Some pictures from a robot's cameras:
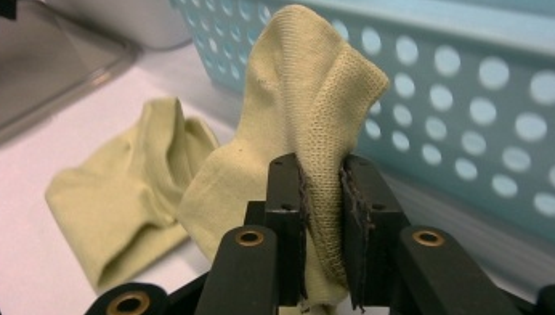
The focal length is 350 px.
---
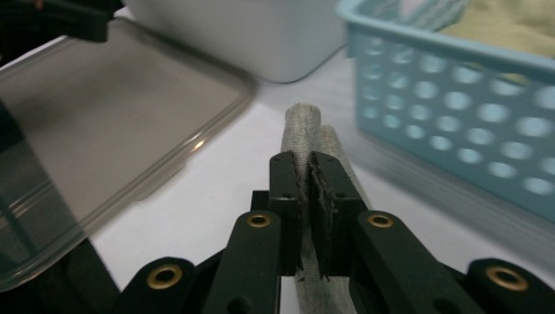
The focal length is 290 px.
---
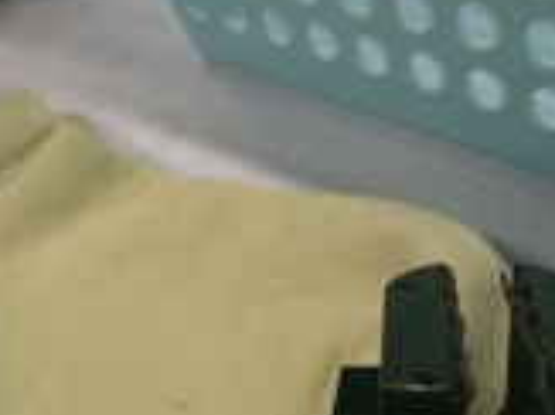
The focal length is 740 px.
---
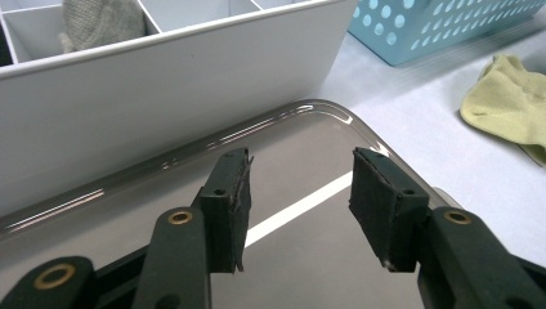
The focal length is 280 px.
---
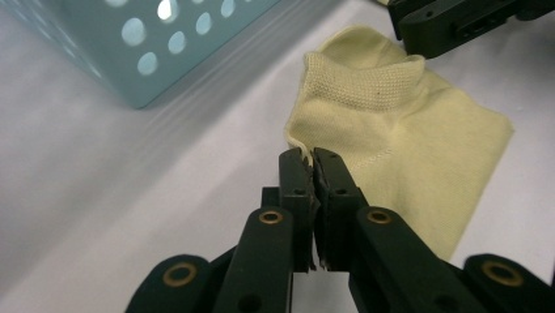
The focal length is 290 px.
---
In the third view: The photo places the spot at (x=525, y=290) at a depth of 0.093m.
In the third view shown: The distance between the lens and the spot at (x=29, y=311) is 0.169m.
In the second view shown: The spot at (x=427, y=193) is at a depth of 0.162m.
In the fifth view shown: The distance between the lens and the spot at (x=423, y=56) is 0.129m.
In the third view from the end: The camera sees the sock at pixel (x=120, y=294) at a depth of 0.164m.
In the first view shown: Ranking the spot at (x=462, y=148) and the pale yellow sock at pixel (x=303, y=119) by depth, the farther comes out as the spot at (x=462, y=148).
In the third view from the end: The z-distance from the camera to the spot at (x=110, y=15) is 0.261m.
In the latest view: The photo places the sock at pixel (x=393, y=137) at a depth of 0.109m.
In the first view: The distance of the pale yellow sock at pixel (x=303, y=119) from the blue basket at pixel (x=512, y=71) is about 0.066m.
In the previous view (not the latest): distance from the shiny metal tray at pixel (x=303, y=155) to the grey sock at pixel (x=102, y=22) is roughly 0.126m
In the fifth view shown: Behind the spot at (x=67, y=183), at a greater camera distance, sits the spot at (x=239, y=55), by 0.034m.
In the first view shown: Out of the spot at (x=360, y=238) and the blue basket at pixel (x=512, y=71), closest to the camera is the spot at (x=360, y=238).
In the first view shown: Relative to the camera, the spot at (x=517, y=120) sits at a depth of 0.110m.
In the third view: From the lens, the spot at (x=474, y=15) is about 0.137m away.
